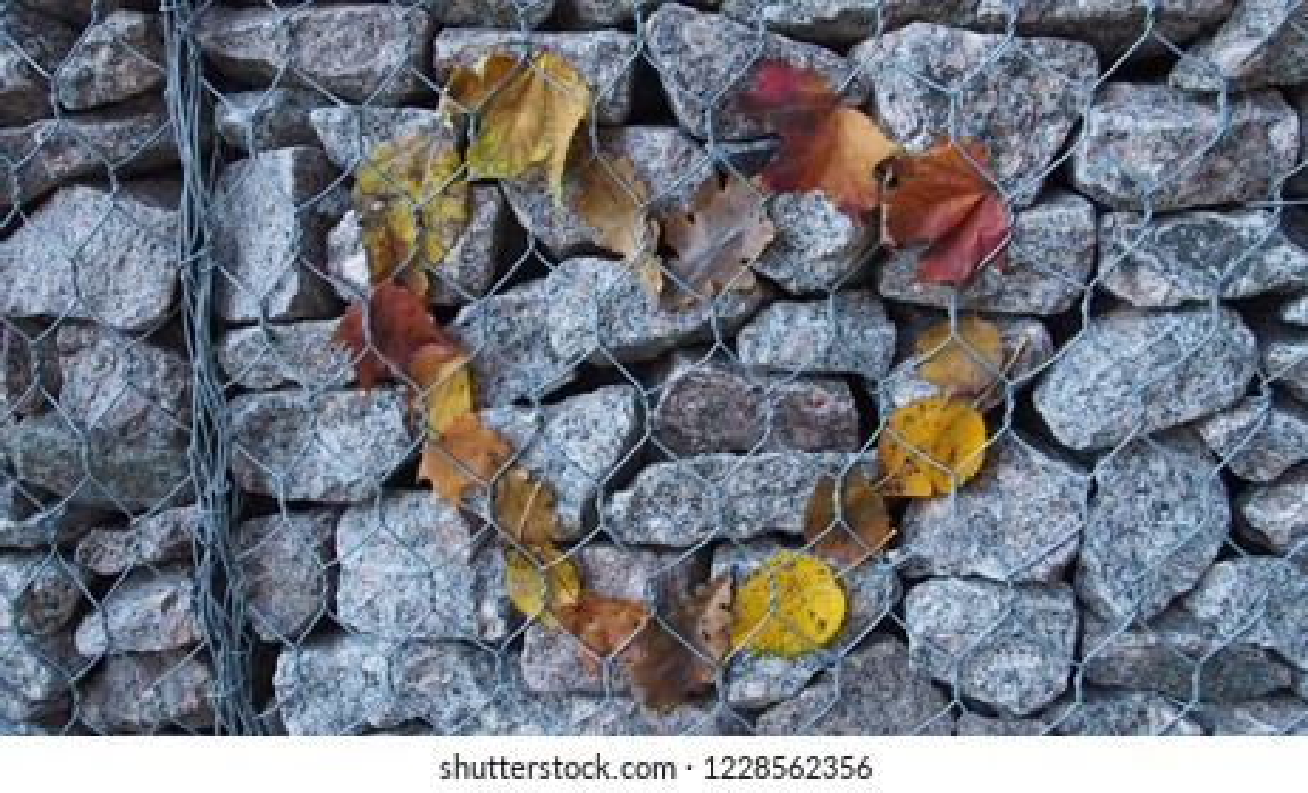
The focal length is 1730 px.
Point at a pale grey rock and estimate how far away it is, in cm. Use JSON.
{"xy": [1145, 375], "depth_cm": 102.8}
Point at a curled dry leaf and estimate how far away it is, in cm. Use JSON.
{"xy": [683, 647], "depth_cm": 108.5}
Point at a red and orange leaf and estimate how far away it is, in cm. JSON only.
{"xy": [816, 137], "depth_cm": 102.8}
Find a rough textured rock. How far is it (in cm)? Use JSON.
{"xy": [983, 94], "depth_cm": 102.2}
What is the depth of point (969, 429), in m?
1.045
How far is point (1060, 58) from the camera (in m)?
1.022
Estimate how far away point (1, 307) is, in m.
1.125
